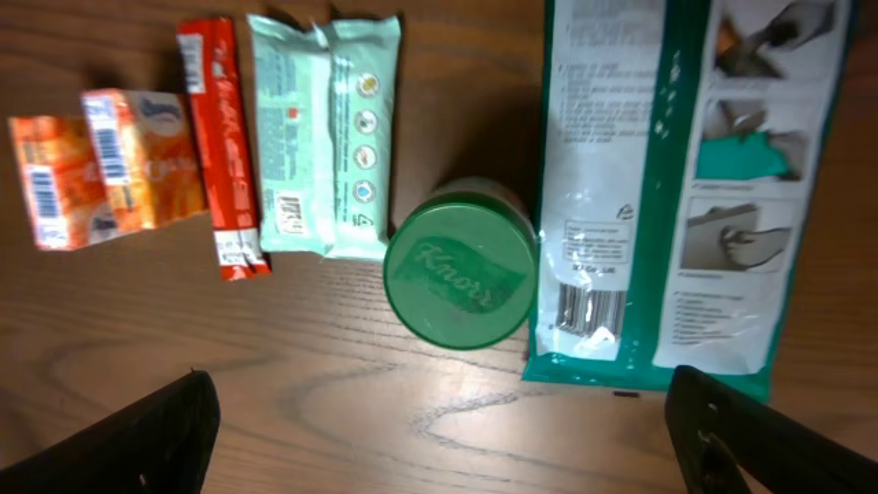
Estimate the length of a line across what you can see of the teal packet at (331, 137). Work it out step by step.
Actual span ≈ 7.6 cm
Edge pixels: (258, 136), (390, 139)
Span in the image = √((390 − 258)² + (139 − 136)²) = 132 px
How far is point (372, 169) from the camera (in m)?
0.24
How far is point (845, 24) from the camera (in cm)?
20.1
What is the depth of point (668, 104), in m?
0.21
